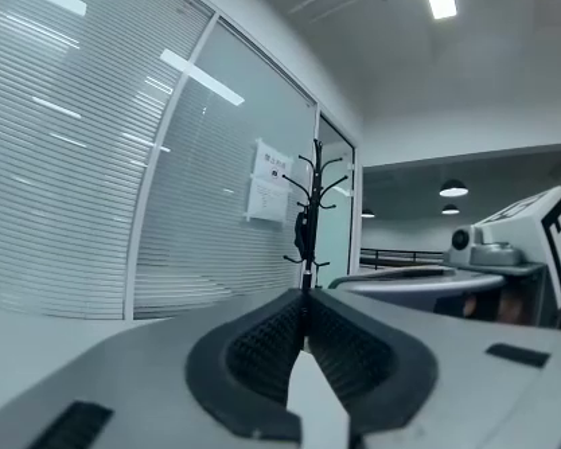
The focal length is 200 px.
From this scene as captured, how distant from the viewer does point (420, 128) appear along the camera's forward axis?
5.746 ft

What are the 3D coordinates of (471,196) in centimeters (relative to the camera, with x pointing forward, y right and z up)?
(270.5, 339.5, 34.2)

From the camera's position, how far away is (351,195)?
86.50 inches

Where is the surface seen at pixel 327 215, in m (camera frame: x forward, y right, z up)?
(1.857, 0.438, 0.076)

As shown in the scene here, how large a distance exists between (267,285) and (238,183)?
63.4cm

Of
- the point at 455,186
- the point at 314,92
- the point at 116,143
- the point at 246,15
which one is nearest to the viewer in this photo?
the point at 116,143

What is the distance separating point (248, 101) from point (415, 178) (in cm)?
312.1

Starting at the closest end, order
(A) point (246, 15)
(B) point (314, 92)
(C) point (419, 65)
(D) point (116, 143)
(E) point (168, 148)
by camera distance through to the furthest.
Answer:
(D) point (116, 143) < (E) point (168, 148) < (A) point (246, 15) < (B) point (314, 92) < (C) point (419, 65)

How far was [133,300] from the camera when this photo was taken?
721mm

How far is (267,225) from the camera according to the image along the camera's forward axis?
1.214 meters

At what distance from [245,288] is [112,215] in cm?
73.8

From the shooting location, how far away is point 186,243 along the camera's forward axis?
2.879 feet

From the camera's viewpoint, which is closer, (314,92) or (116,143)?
(116,143)

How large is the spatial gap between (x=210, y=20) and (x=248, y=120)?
0.631m

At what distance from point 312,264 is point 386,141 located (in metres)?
1.833

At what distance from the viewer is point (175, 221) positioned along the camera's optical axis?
0.835 meters

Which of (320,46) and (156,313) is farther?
(320,46)

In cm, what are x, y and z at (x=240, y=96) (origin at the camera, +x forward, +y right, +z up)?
(98.9, -24.4, 71.5)

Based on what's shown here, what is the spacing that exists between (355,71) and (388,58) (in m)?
0.465

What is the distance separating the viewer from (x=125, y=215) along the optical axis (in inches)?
26.88

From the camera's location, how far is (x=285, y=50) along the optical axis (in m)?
1.181

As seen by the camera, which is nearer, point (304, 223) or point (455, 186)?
point (304, 223)

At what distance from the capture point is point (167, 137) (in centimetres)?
75.8
